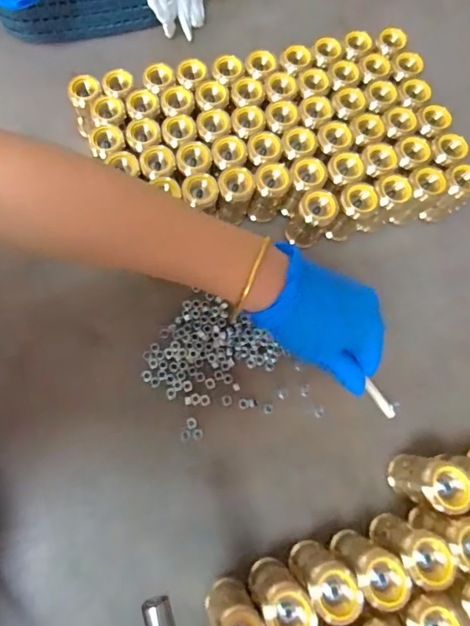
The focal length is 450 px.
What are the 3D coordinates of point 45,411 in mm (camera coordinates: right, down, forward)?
(-157, 78, 369)

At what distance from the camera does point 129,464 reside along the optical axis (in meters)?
0.375

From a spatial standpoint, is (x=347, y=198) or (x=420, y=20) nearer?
(x=347, y=198)

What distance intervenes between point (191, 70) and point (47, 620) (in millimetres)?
456

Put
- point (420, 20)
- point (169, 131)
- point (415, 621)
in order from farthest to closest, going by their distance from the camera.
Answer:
1. point (420, 20)
2. point (169, 131)
3. point (415, 621)

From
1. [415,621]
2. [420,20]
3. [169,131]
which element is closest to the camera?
[415,621]

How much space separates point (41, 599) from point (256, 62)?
475 millimetres

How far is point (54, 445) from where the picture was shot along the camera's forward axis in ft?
1.204

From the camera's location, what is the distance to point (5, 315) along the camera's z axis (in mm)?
374

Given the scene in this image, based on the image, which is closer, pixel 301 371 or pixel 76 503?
pixel 76 503

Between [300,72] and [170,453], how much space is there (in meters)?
0.361

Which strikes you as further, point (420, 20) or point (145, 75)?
point (420, 20)

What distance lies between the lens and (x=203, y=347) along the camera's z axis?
0.398m

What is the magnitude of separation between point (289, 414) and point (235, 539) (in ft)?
0.322

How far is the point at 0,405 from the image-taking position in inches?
14.13

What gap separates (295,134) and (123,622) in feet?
1.314

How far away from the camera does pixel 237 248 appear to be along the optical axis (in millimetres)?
304

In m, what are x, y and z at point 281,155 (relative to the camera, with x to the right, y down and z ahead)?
(0.040, -0.142, 0.392)

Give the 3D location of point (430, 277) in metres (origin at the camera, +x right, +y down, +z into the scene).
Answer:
(0.169, -0.036, 0.422)

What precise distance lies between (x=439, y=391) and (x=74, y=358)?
296mm

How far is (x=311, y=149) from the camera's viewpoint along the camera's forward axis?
0.392 m

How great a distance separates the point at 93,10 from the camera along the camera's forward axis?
16.60 inches

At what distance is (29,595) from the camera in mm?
337
